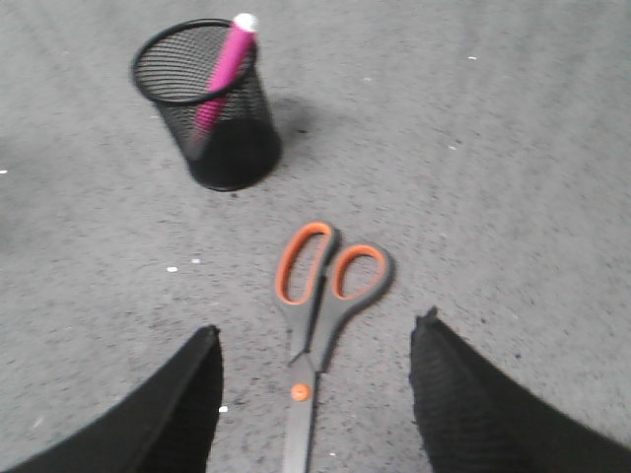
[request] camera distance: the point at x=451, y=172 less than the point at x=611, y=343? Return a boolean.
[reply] False
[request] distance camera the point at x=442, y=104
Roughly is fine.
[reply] Approximately 0.41 m.
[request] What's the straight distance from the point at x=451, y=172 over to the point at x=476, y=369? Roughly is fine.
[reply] Approximately 0.30 m.
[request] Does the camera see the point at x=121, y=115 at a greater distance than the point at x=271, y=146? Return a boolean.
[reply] True
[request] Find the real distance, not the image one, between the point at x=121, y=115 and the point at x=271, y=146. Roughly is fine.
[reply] Approximately 0.17 m.
